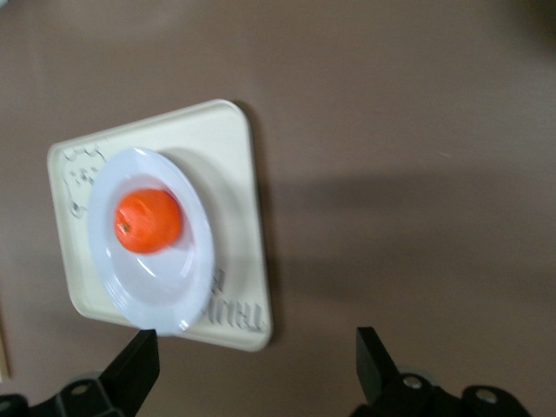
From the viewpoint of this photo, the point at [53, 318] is 24 in away.
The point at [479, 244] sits 10 in from the camera.
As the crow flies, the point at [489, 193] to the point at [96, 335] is 23 in.
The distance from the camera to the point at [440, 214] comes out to 10 in.
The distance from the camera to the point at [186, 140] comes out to 15 in.
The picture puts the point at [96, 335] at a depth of 21 in.
